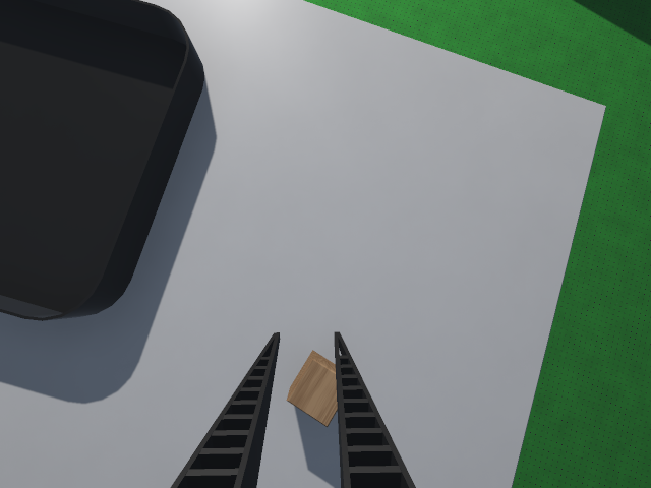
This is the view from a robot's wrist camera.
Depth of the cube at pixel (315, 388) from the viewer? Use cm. 23.5 cm.
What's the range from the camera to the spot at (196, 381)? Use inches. 10.5 in.
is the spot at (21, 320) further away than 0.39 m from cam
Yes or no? No.
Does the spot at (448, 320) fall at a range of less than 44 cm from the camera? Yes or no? Yes.
